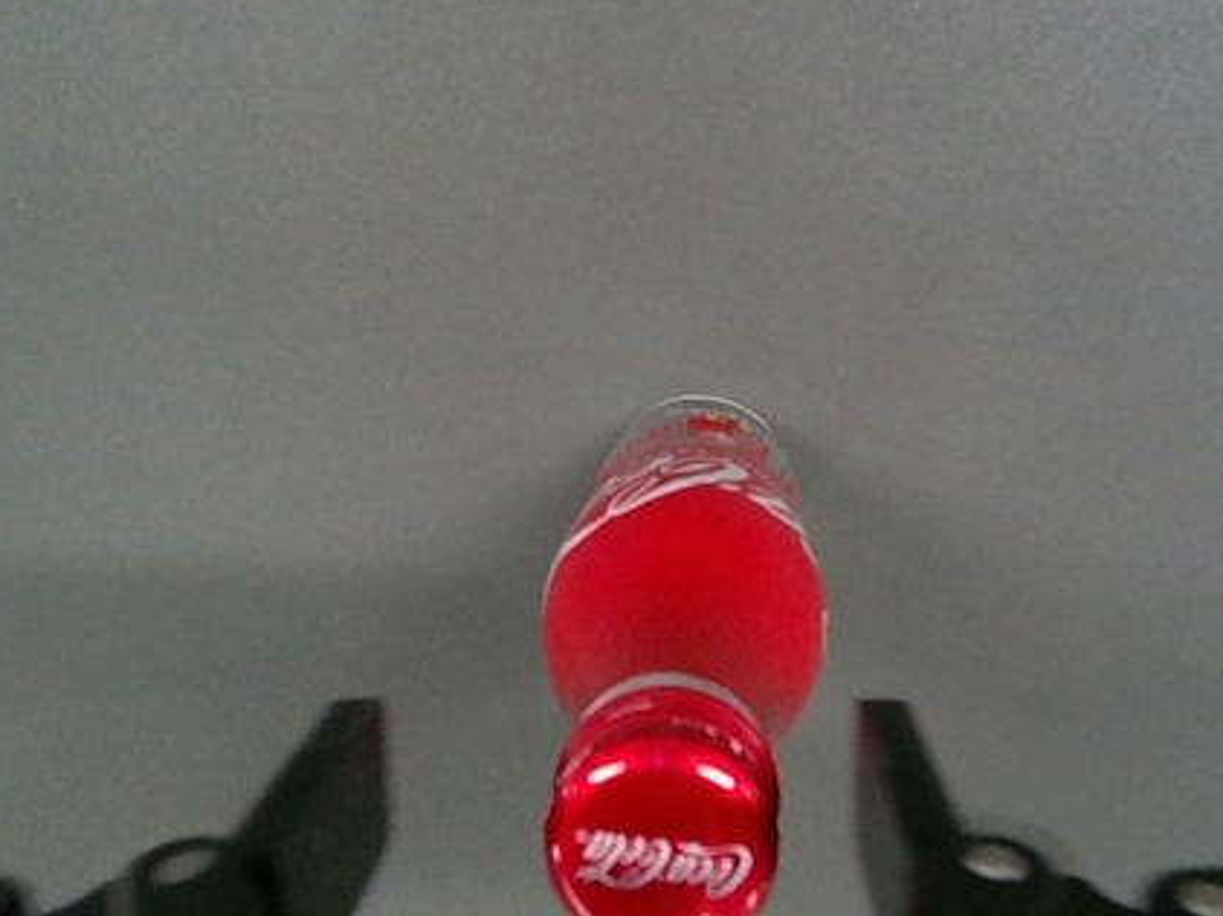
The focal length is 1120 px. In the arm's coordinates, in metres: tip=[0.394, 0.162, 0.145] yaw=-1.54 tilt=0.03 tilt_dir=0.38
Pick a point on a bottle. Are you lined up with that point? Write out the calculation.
Bottle: pixel (685, 592)
Spot straight below the gripper: (606, 744)
Offset right in the picture ≈ 0.011 m
Offset up in the picture ≈ 0.016 m
Picture right, in the arm's axes = (cos(yaw), sin(yaw)) = (cos(-1.54), sin(-1.54)) = (0.031, -1.000)
Picture up, in the arm's axes = (-sin(yaw), cos(yaw)) = (1.000, 0.031)
Move = offset right × picture right + offset up × picture up = 0.011 × (0.031, -1.000) + 0.016 × (1.000, 0.031) = (0.016, -0.011) m
Target = tip + move = (0.394, 0.162) + (0.016, -0.011) = (0.410, 0.151) m
Length of the move = √(0.016² + (-0.011)²) = 0.019 m
Lined up (within 0.02 m)? 0.019 < 0.02, so yes
